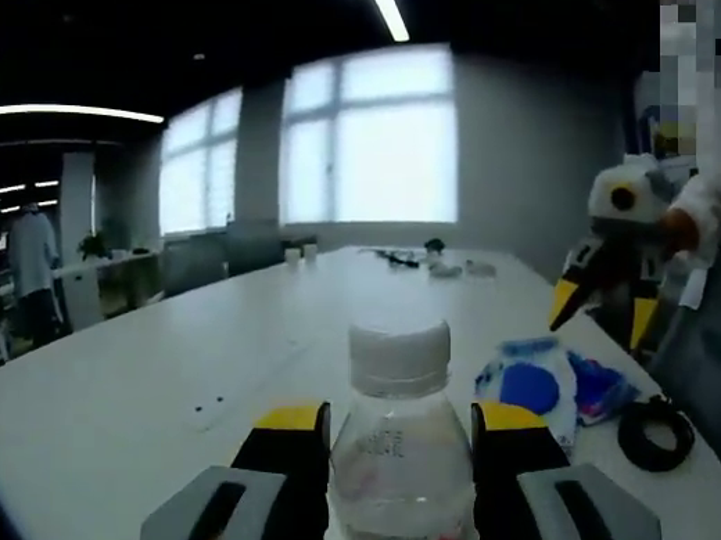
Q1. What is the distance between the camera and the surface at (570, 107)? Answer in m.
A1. About 1.785 metres

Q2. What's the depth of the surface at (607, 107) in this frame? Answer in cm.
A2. About 162.1 centimetres

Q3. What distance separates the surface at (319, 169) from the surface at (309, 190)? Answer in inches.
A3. About 8.9 inches

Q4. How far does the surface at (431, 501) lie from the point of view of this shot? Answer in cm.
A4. About 7.2 centimetres

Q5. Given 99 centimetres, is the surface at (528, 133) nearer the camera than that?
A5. No

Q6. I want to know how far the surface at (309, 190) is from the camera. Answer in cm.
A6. About 281.2 centimetres

